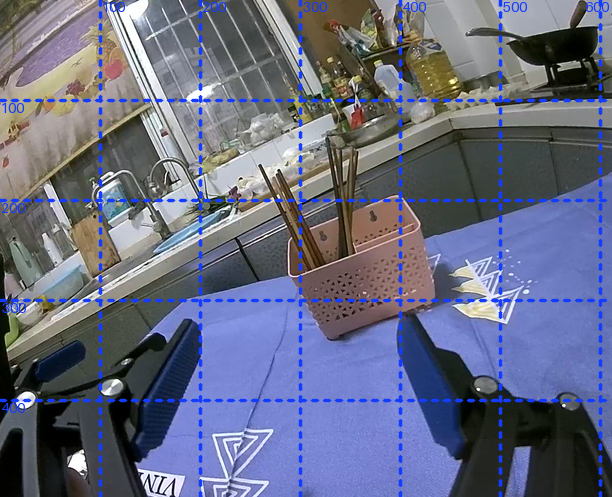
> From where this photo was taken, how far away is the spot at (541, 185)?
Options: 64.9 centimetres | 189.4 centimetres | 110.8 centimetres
64.9 centimetres
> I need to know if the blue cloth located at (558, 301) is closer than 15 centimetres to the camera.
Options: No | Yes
No
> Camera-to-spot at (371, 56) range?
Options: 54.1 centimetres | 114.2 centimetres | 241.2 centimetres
114.2 centimetres
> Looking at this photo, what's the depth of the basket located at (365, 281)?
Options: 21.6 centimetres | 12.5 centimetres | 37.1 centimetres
37.1 centimetres
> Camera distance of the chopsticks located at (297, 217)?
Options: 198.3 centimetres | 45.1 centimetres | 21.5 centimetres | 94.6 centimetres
45.1 centimetres
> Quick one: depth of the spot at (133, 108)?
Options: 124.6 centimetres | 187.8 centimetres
124.6 centimetres
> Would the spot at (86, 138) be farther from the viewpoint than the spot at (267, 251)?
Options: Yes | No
Yes
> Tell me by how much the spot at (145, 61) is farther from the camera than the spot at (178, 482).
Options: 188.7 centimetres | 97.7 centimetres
97.7 centimetres
